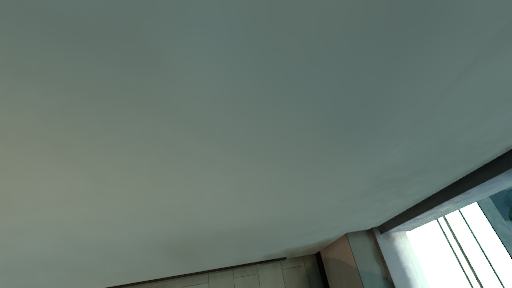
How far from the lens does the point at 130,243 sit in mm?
811

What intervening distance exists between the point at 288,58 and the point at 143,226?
2.004 feet

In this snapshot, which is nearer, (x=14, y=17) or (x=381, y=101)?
(x=14, y=17)

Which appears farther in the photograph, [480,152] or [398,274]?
[398,274]

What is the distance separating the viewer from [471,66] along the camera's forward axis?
0.347m

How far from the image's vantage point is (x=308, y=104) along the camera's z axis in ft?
1.180

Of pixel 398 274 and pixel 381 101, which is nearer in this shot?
pixel 381 101

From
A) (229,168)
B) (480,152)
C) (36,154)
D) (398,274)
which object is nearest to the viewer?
(36,154)

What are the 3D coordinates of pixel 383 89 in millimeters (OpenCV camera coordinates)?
(175, -75, 359)

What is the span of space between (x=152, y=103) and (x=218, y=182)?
0.259 metres

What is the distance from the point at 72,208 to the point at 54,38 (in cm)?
41.9

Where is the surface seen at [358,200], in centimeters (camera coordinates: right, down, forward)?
(32.1, 17.7, 81.7)

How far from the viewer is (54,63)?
24.4 cm

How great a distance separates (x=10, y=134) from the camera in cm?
31.5

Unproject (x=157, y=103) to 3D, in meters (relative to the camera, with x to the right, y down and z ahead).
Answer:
(-0.117, -0.048, 0.311)

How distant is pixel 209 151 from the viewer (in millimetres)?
423

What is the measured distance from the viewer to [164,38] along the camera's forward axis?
0.241 meters

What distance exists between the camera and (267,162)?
49.0cm

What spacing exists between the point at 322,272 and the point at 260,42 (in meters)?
1.731

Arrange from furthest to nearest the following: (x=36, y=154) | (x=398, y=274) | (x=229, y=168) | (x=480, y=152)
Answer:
(x=398, y=274) → (x=480, y=152) → (x=229, y=168) → (x=36, y=154)

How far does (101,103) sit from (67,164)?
15.9 centimetres

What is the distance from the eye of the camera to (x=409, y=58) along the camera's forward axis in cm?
31.5

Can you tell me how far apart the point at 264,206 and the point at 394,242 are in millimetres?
866
